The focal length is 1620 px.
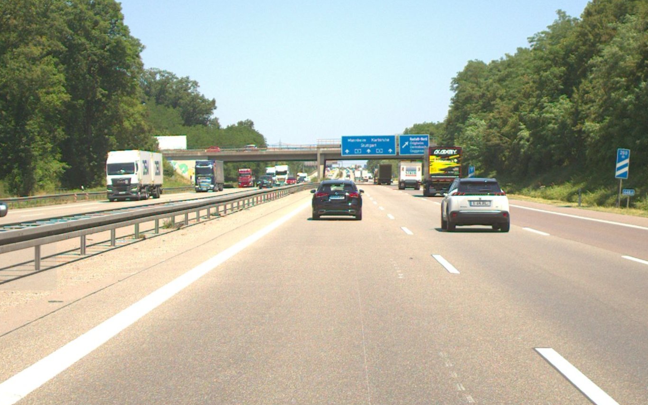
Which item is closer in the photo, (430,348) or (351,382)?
(351,382)

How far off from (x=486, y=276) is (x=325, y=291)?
14.3ft

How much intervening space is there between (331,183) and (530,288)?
33447 mm

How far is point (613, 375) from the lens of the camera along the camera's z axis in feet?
41.4

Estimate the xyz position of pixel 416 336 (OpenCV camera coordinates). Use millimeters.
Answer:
(887, 1272, 15545)

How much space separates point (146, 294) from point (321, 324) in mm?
4245

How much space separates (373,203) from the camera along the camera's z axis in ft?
181

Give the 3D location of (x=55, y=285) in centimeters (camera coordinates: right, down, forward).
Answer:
(-364, 112, 2213)

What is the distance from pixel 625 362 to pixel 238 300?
7.18 metres

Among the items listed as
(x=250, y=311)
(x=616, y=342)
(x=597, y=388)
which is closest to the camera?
(x=597, y=388)

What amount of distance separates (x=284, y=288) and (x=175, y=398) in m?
10.6

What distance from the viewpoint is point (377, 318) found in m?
17.5

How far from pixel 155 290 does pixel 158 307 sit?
2840mm

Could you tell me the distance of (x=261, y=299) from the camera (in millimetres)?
19775

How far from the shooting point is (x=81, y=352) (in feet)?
46.0

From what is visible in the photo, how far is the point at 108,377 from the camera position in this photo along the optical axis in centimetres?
1228

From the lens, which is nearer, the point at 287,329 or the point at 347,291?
the point at 287,329

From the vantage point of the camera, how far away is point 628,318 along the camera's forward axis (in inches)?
700

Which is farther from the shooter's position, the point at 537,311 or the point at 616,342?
the point at 537,311

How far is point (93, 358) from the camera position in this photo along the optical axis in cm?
1354

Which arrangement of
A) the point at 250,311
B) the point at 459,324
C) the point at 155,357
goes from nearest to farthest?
the point at 155,357 < the point at 459,324 < the point at 250,311

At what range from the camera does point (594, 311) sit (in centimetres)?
1842

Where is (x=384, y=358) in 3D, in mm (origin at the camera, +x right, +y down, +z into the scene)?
(508, 1307, 13663)
